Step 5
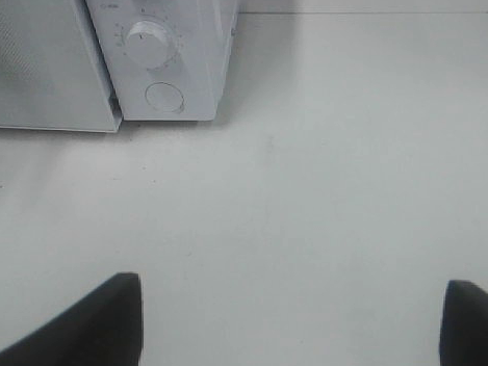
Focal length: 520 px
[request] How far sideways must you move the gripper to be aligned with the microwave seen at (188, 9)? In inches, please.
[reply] 3.2 inches to the left
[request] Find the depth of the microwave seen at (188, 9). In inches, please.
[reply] 17.0 inches
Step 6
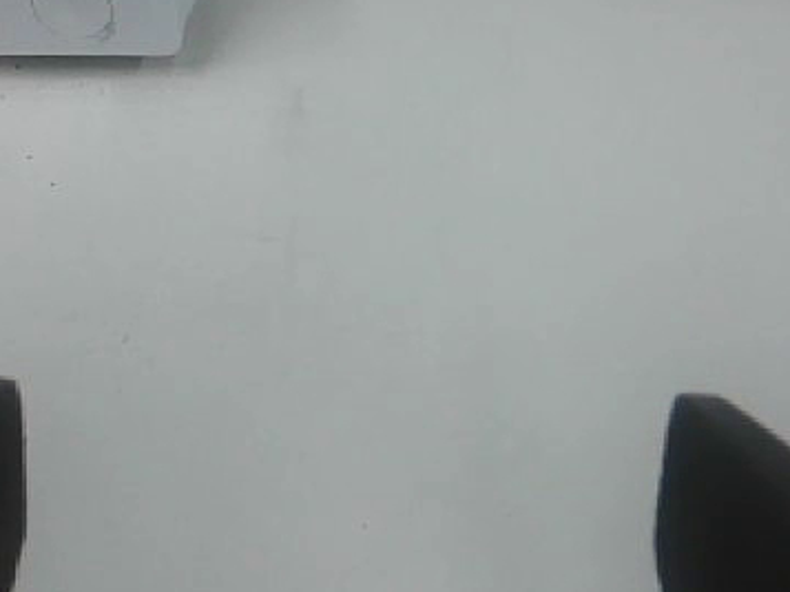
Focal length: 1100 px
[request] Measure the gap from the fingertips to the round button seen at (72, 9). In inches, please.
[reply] 16.1 inches
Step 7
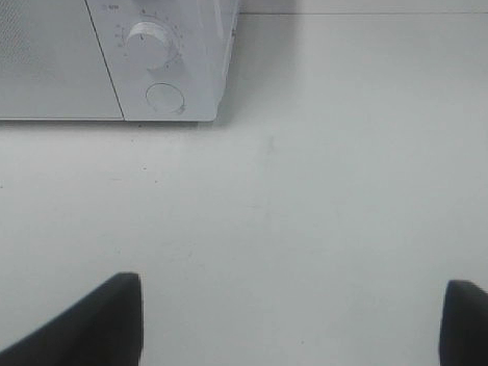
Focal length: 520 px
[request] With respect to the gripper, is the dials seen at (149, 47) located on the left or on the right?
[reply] Left
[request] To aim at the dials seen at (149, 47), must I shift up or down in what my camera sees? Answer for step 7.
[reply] Up
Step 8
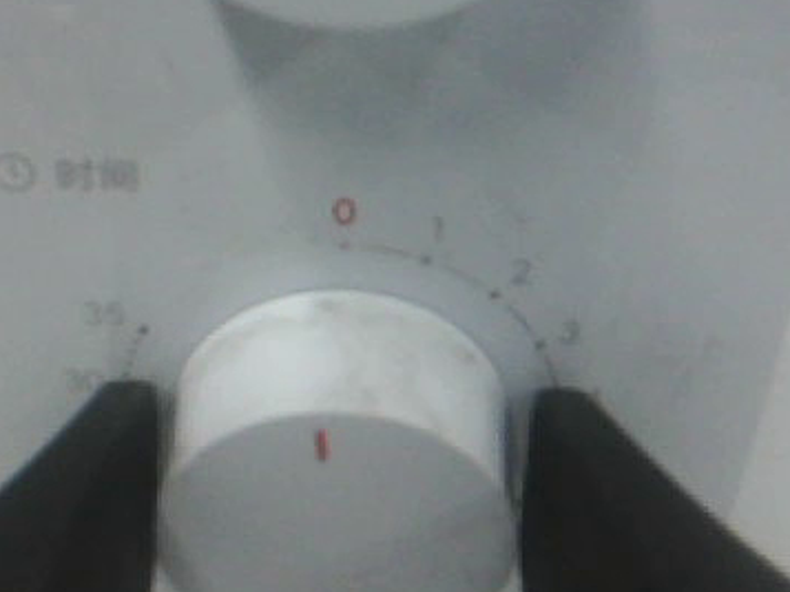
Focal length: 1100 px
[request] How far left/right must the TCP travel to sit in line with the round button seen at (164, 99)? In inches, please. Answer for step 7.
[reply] 4.6 inches to the left
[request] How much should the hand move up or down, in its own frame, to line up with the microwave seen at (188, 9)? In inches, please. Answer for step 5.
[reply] 1.9 inches up
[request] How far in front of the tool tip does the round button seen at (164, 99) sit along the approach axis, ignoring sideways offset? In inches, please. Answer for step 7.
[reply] 15.4 inches
